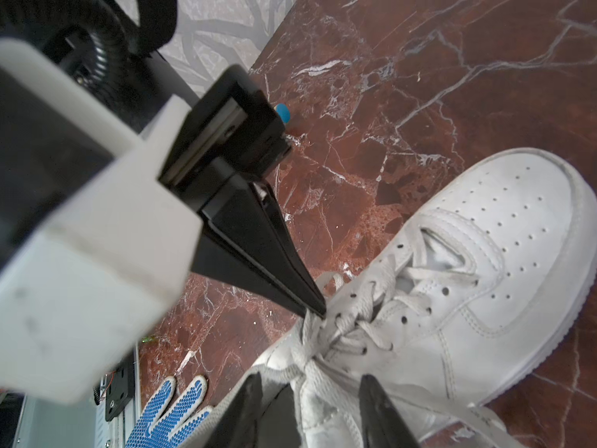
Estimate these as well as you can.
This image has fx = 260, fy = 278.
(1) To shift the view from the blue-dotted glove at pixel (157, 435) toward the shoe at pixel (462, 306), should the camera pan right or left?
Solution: Right.
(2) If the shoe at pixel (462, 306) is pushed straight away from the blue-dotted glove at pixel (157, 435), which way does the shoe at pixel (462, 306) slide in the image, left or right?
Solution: Right.
